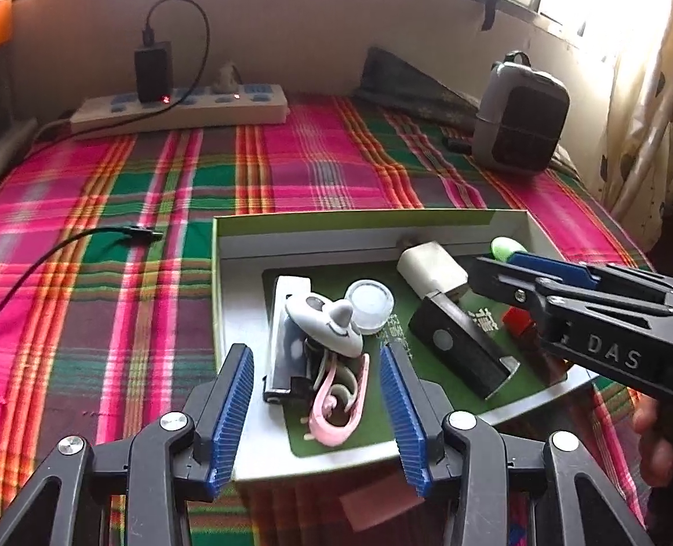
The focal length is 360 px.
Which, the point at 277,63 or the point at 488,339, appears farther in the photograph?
the point at 277,63

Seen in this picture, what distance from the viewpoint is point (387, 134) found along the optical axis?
0.406 m

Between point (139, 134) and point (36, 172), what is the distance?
0.125m

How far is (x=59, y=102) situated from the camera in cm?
35.2

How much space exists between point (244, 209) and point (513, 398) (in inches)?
8.92

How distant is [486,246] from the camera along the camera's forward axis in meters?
0.271

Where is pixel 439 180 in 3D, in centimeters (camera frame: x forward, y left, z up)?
(33.9, -10.3, 9.1)

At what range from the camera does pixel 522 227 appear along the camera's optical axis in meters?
0.268

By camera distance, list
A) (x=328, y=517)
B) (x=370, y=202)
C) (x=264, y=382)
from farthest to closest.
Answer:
1. (x=370, y=202)
2. (x=264, y=382)
3. (x=328, y=517)

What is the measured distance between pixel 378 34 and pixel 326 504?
518 millimetres

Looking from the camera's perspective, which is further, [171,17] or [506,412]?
[171,17]

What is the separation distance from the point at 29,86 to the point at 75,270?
39.0cm

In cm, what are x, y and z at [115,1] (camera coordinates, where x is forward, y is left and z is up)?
(29.0, 27.8, 34.7)

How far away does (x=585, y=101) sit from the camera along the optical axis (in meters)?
0.531

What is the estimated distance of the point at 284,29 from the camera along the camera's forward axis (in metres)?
0.385

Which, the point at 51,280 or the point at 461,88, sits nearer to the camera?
the point at 51,280

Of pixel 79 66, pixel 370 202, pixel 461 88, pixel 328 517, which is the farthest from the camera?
pixel 461 88

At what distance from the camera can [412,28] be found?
41.2 centimetres

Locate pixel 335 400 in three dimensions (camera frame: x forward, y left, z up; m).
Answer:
(0.154, 0.000, -0.058)

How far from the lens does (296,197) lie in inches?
11.13

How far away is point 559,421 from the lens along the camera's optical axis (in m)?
0.178

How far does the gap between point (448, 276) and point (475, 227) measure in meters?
0.067
